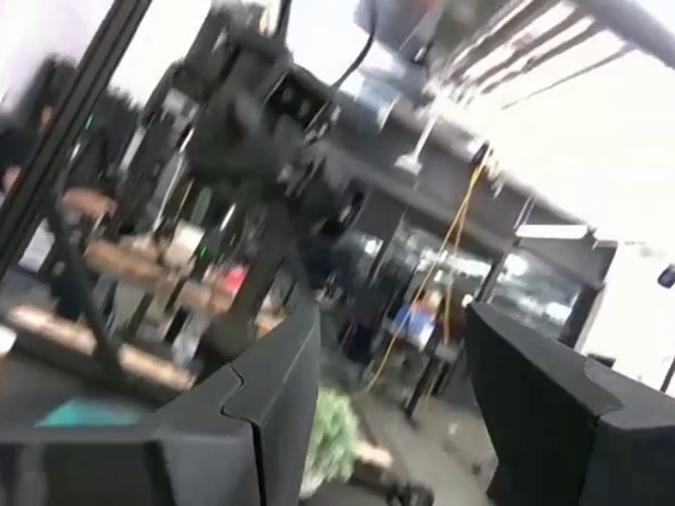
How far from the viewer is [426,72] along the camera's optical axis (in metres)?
3.923

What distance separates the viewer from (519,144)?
433.5cm

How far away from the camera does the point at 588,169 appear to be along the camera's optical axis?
412.3cm

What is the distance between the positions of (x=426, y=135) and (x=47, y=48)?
3155 millimetres

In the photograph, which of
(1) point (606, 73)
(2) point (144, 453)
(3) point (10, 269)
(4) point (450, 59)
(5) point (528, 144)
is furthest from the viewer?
(5) point (528, 144)

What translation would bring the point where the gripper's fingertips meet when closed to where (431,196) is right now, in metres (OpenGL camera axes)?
(0.910, 0.579, -4.347)

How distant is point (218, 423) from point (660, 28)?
2.665 m

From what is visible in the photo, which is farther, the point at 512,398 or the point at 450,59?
the point at 450,59

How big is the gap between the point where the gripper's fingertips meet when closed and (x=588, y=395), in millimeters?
50

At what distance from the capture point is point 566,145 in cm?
401.6

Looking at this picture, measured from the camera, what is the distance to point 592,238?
15.532 ft

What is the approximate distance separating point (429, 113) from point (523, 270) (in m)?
1.851

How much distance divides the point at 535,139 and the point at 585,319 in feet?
6.401

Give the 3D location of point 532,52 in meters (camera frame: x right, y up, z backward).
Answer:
(1.450, 1.489, -3.296)

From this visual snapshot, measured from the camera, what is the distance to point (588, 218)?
469.0 cm

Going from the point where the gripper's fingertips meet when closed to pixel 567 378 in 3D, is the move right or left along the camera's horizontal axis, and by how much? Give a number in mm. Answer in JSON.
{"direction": "right", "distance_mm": 19}

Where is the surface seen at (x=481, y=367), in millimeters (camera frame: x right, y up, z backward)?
(30, -24, -93)

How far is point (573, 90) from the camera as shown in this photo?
11.400 ft

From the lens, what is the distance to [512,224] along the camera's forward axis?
4.574m

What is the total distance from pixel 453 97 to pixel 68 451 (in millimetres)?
4579

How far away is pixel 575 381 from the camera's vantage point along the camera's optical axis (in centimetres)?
6.6

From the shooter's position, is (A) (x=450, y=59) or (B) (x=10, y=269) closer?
(B) (x=10, y=269)

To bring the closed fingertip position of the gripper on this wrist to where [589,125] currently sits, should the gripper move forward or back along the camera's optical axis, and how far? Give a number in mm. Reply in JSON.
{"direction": "forward", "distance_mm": 3570}

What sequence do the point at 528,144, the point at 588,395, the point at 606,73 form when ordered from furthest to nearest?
1. the point at 528,144
2. the point at 606,73
3. the point at 588,395

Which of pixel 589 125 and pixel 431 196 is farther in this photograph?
pixel 431 196

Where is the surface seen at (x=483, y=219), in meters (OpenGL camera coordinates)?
(1.473, 0.334, -4.535)

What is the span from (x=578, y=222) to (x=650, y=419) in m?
5.350
